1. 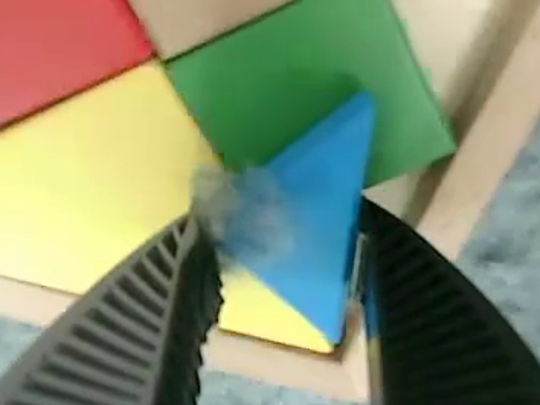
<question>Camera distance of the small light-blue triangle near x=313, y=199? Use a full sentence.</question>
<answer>Relative to the camera, the small light-blue triangle near x=313, y=199 sits at a depth of 10.5 centimeters.</answer>
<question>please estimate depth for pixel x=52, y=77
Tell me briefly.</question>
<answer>The image puts pixel x=52, y=77 at a depth of 10.3 centimeters.</answer>
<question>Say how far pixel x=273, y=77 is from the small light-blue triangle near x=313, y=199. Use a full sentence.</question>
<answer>distance from pixel x=273, y=77 to the small light-blue triangle near x=313, y=199 is roughly 1.9 centimeters</answer>
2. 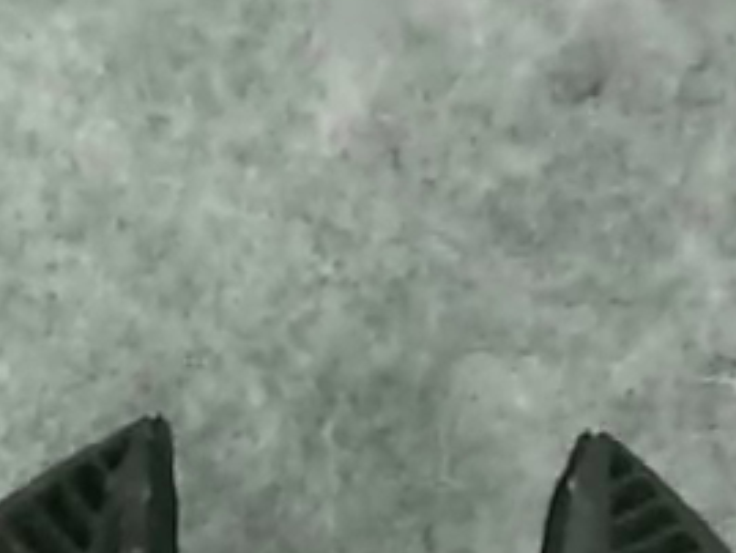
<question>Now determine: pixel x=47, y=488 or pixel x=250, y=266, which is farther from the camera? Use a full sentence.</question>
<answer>From the camera's viewpoint, the farther of pixel x=47, y=488 and pixel x=250, y=266 is pixel x=250, y=266.</answer>
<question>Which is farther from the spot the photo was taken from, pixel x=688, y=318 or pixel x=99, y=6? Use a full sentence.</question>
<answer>Measured from the camera, the farther of pixel x=688, y=318 and pixel x=99, y=6 is pixel x=688, y=318.</answer>
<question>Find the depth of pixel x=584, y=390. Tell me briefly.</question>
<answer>The camera is separated from pixel x=584, y=390 by 13.9 centimeters.</answer>
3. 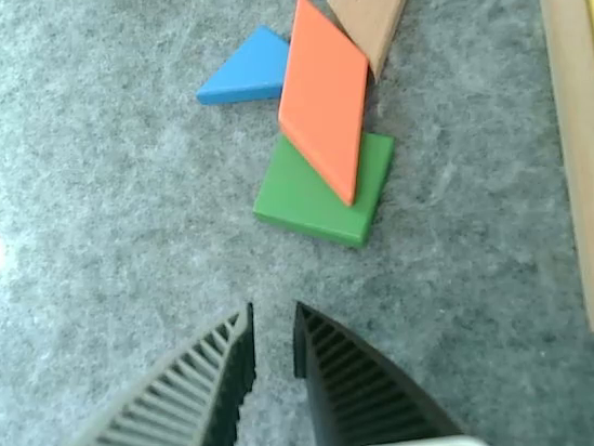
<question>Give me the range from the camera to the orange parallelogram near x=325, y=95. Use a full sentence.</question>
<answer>From the viewpoint of this photo, the orange parallelogram near x=325, y=95 is 14.1 centimeters away.</answer>
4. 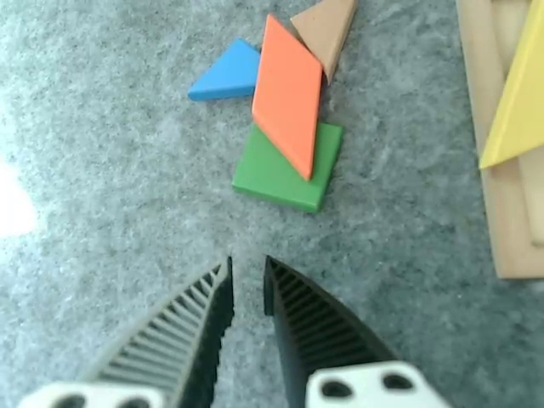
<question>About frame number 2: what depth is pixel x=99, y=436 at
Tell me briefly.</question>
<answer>Pixel x=99, y=436 lies at roughly 12.5 centimeters from the camera.</answer>
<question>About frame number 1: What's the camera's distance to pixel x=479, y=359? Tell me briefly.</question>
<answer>Along the camera's viewing axis, pixel x=479, y=359 is 9.2 centimeters out.</answer>
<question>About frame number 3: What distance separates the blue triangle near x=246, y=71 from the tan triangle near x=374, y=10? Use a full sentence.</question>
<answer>The direct distance between the blue triangle near x=246, y=71 and the tan triangle near x=374, y=10 works out to 4.4 centimeters.</answer>
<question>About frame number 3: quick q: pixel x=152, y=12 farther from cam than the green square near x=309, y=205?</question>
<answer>Yes.</answer>
